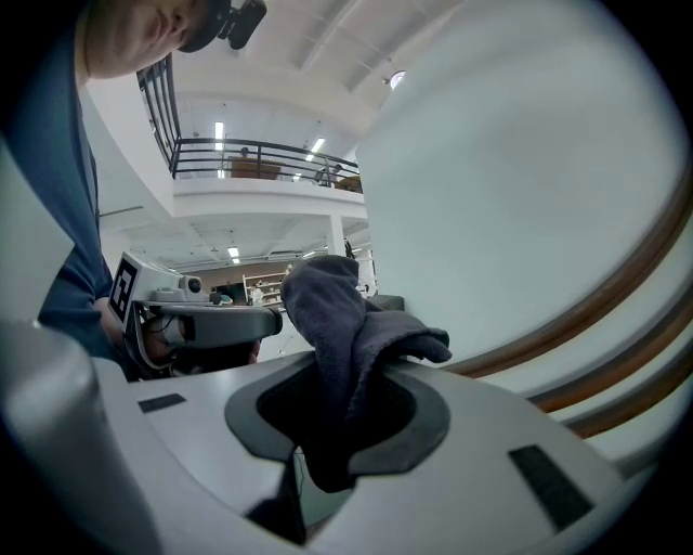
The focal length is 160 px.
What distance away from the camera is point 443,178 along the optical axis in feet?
1.517

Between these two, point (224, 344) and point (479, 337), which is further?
point (479, 337)

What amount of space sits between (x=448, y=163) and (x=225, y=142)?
321.2 centimetres

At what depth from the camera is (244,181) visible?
1840 mm

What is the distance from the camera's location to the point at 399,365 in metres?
0.081

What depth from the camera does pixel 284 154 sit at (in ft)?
8.173

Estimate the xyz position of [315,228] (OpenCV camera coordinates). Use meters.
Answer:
(-0.678, -0.997, 3.414)

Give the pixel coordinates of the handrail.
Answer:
(606, 293)

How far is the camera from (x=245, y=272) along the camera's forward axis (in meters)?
4.534

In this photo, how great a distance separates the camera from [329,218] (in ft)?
8.440

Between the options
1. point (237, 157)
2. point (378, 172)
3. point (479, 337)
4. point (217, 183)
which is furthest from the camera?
point (237, 157)

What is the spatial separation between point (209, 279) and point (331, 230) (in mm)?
4268

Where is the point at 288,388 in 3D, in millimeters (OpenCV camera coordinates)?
(-29, 57, 70)

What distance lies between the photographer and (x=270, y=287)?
473.9 cm

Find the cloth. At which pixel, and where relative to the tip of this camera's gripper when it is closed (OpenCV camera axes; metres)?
(336, 325), offset (0.000, -0.022, -0.010)

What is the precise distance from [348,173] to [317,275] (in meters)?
3.863

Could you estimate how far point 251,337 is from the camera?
0.357 ft

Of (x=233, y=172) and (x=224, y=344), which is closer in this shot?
(x=224, y=344)

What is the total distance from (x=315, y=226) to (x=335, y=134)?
6.295 ft
